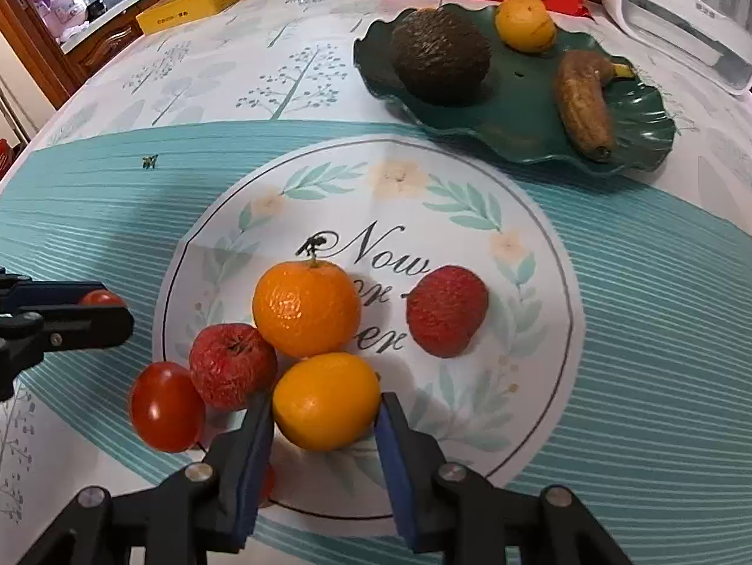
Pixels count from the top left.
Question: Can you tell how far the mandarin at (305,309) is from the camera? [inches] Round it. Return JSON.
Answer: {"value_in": 5}

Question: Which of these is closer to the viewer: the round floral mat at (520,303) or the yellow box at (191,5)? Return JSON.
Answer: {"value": "round floral mat"}

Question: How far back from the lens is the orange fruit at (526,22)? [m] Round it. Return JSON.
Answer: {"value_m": 0.19}

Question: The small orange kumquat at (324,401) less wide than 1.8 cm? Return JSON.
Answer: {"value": false}

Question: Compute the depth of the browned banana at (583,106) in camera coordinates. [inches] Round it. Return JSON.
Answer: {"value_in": 6}

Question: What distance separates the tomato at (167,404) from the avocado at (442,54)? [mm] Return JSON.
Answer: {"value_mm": 223}

